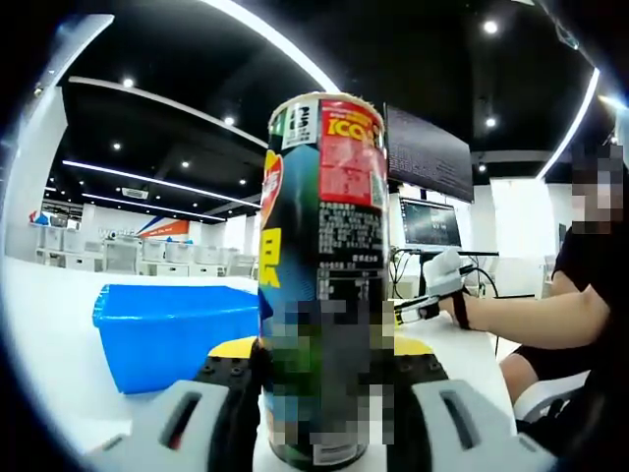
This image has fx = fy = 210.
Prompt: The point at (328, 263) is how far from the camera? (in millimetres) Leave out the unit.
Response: 73

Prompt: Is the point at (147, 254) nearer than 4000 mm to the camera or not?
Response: Yes

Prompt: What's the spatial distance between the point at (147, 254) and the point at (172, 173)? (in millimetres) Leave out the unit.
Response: 3263

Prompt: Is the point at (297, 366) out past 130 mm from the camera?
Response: No

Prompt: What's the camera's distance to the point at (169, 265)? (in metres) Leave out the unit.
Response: 1.831

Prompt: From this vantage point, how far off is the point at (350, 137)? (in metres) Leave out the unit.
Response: 0.078

